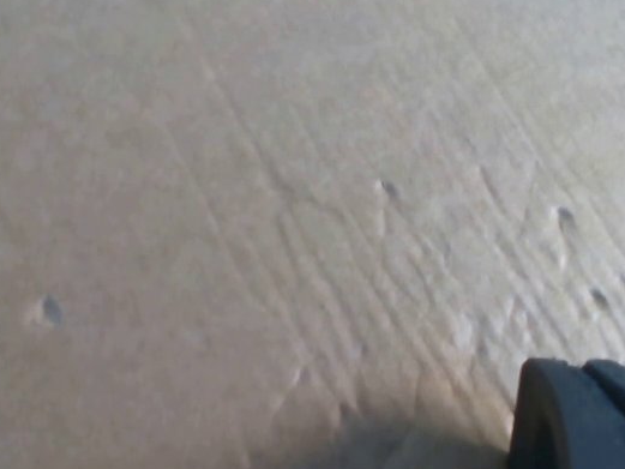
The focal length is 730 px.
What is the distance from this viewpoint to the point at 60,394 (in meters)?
0.083

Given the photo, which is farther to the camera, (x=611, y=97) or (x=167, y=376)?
(x=611, y=97)

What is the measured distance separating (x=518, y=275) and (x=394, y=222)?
0.81 inches

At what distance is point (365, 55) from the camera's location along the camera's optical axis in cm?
11.9

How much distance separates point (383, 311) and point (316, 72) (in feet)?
0.131

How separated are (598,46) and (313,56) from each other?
0.057m

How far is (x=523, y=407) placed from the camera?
0.096 metres

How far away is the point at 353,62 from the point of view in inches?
4.63

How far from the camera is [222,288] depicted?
9.4 cm

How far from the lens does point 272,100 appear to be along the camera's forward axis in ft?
0.360

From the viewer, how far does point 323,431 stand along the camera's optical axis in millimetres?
89

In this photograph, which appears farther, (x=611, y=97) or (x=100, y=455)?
(x=611, y=97)

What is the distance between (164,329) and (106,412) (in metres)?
0.012

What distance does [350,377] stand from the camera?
94 mm

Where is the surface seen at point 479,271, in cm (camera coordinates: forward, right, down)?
(10.7, 2.4, 0.5)

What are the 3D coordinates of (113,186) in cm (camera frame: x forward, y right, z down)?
(9.6, -2.6, -0.6)

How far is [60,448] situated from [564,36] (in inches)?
4.32

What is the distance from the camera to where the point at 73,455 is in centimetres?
8.1

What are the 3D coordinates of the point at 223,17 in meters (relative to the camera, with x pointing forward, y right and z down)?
(0.114, -0.014, -0.033)
